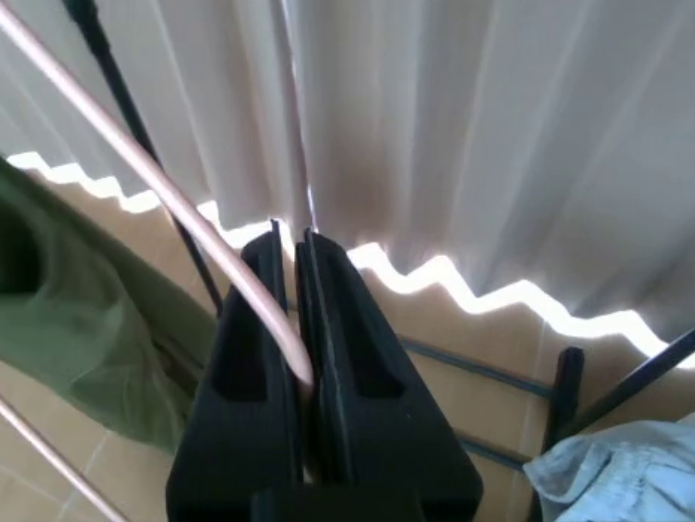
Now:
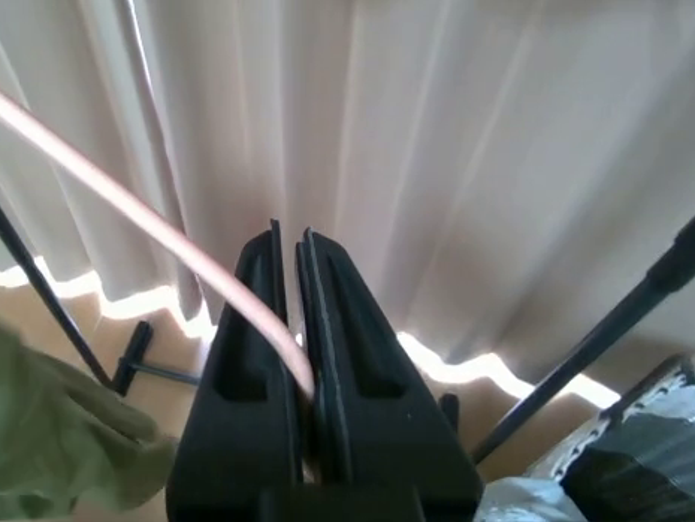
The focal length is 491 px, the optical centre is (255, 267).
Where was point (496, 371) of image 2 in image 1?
[632, 329]
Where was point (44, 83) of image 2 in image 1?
[181, 1]
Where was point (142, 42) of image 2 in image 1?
out of view
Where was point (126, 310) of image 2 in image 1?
[238, 240]
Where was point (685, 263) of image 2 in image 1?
out of view
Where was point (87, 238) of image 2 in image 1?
[209, 165]
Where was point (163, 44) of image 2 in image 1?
out of view
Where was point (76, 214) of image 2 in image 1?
[201, 140]
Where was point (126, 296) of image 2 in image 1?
[240, 226]
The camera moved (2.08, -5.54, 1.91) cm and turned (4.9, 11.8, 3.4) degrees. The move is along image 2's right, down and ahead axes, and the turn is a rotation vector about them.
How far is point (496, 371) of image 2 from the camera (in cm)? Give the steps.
Match in image 1: (632, 329)
Lens distortion: small
With the camera's turn undone = (632, 329) rotated by (-4.9, -11.8, -3.4) degrees = (498, 345)
Parallax in y = 345 − 371 = -26 px
Pixels from centre = 345 − 267 = 78 px
Depth = (focal length × move down − pixels from centre × move ahead) / parallax = (491 × (-5.54) − 78 × 1.91) / (-26) = (-2720.14 − 148.98) / (-26) = -2869.12 / (-26) = 110.4 cm
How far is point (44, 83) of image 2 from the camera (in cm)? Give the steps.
Match in image 1: (181, 1)
Lens distortion: small
With the camera's turn undone = (181, 1) rotated by (-4.9, -11.8, -3.4) degrees = (63, 48)
Parallax in y = 48 − 83 = -35 px
Pixels from centre = 48 − 267 = -219 px
Depth = (focal length × move down − pixels from centre × move ahead) / parallax = (491 × (-5.54) − (-219) × 1.91) / (-35) = (-2720.14 − (-418.29)) / (-35) = -2301.85 / (-35) = 65.8 cm
